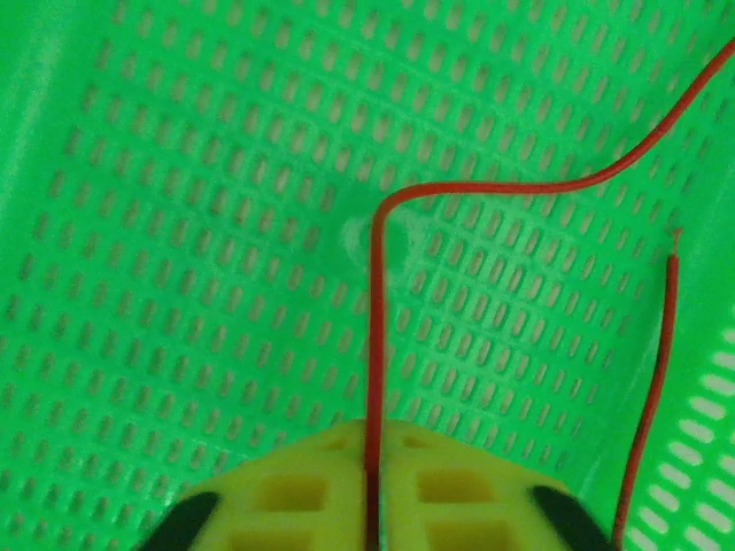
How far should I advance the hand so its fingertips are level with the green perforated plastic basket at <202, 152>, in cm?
Around 5.0 centimeters
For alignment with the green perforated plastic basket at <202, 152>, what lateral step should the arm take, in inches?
1.8 inches left
